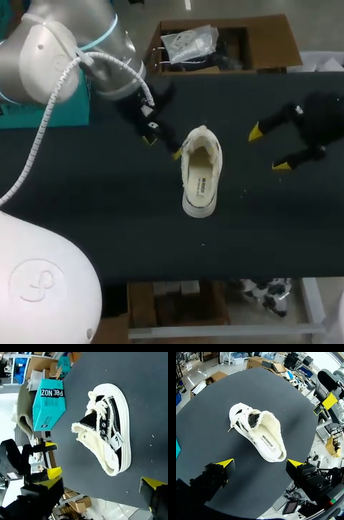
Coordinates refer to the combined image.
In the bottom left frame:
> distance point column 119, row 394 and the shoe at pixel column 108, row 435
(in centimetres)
approx. 12.0 cm
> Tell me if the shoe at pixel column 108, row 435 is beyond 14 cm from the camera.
yes
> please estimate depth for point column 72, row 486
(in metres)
approx. 0.620 m
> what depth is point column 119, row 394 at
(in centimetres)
approx. 26.7 cm
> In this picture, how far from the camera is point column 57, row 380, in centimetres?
approx. 61.8 cm
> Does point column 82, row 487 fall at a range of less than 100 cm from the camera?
yes
